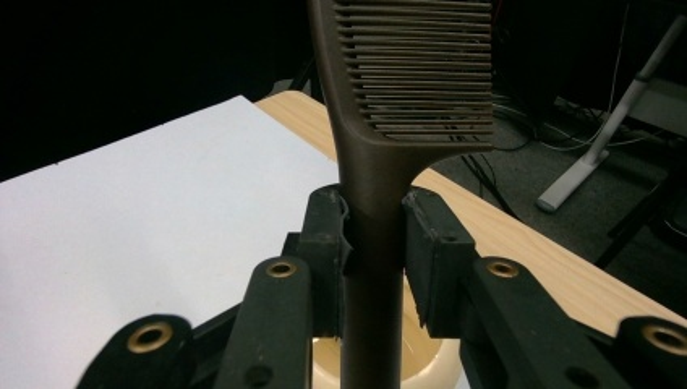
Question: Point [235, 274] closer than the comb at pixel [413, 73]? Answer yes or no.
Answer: no

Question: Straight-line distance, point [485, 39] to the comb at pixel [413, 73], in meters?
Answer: about 0.023 meters

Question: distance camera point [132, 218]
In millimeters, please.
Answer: about 350 millimeters

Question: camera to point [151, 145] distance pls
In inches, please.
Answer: about 17.1 inches

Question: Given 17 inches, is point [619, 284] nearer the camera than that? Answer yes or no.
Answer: yes

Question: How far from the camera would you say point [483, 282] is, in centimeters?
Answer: about 6.6 centimeters

